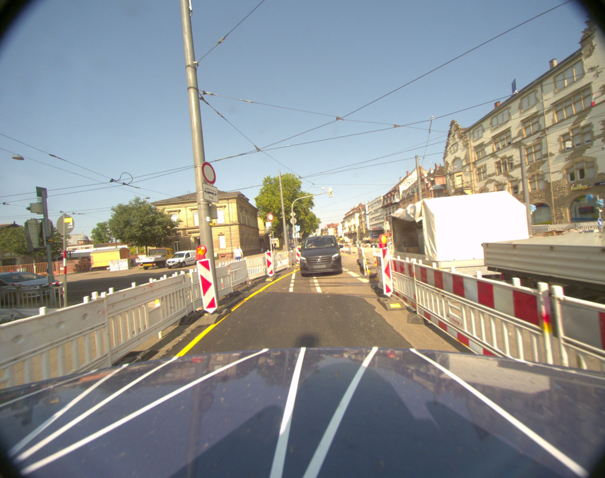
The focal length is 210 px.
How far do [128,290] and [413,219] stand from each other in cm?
1406

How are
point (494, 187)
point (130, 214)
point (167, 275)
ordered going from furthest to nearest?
point (494, 187) → point (130, 214) → point (167, 275)

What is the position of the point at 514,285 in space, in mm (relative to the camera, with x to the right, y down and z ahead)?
(3176, 659, 3207)

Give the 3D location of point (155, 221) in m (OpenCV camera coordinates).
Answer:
(-18.96, -2.49, 27.18)

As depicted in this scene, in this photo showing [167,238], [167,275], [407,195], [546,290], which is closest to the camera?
[546,290]

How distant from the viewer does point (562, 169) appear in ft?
80.2

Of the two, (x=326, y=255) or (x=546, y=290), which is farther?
(x=326, y=255)

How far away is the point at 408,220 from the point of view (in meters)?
6.99

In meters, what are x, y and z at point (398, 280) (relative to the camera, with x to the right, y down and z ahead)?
(2.04, 0.84, 4.57)

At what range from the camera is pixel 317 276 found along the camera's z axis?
10271 millimetres

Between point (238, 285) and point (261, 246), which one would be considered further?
point (261, 246)

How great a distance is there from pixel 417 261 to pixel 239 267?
21.4 ft

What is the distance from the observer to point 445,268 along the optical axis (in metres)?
5.18

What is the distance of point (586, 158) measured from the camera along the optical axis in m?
22.3

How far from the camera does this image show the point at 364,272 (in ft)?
28.4

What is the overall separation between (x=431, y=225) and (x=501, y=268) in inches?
91.8

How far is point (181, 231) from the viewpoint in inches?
1155

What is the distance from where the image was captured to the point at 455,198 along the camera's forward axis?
39.9 m

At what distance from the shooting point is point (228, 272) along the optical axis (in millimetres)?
7107

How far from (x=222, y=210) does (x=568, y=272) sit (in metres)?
35.4

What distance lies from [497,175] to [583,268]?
136ft

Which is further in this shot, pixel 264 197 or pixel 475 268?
pixel 264 197

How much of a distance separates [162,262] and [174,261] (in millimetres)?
4032
